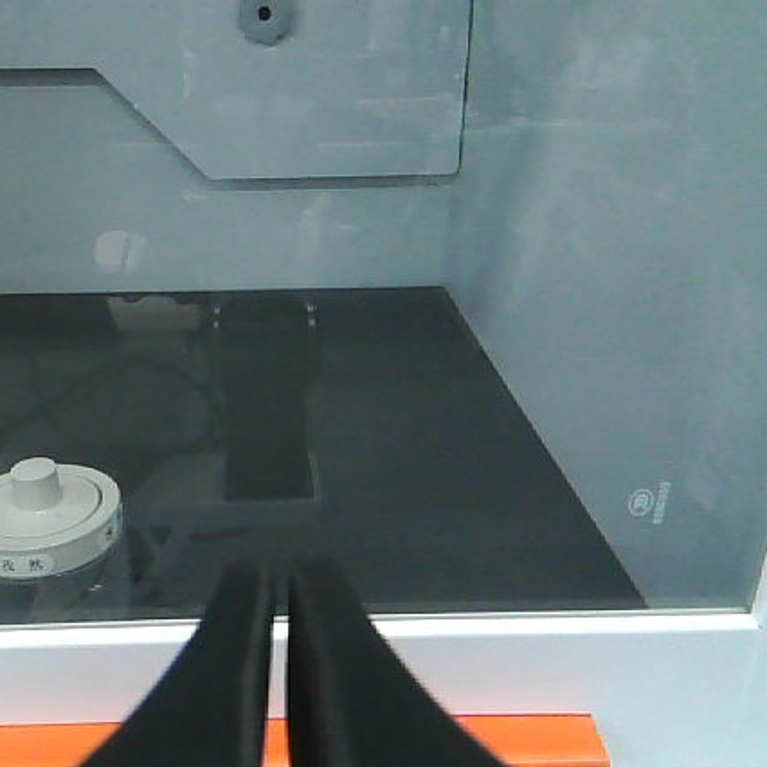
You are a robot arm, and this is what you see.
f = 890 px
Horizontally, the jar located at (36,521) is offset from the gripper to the left.
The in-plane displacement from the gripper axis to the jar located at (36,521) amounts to 0.119 meters left and 0.139 meters down.
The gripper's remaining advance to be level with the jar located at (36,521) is 0.287 meters.
